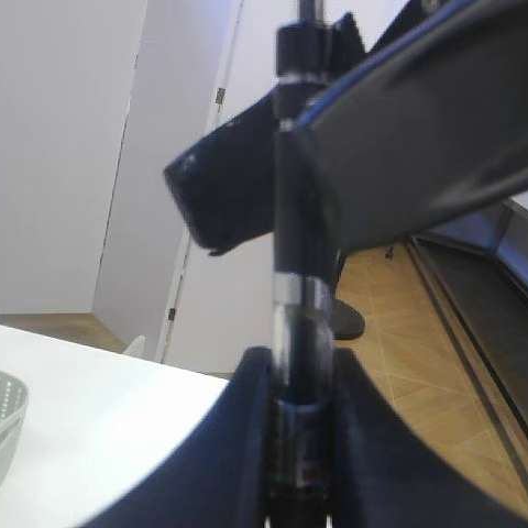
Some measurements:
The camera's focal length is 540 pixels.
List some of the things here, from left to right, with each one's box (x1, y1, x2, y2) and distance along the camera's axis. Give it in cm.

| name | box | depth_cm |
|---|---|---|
| white chair | [122, 336, 146, 359] | 170.2 |
| black round base | [330, 299, 365, 340] | 254.8 |

